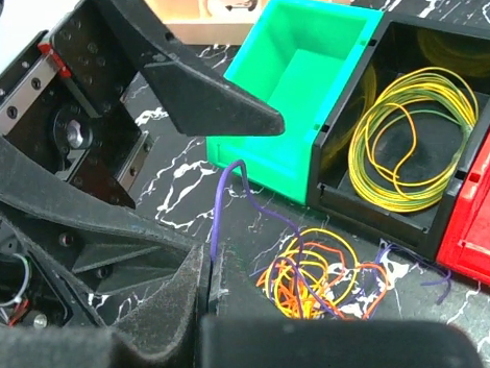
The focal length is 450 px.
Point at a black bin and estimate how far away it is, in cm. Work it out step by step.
Location: (419, 43)
Endpoints: (360, 233), (452, 25)
Size in the image = sqrt((452 - 360)^2 + (233 - 25)^2) = 227 px
Actual size ≈ 18.7 cm
Distance from the camera = focal length * actual size / size in the image = 450 * 18.7 / 227 = 37.1 cm
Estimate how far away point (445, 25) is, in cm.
37.2
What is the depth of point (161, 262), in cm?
22.1
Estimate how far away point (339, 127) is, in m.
0.389
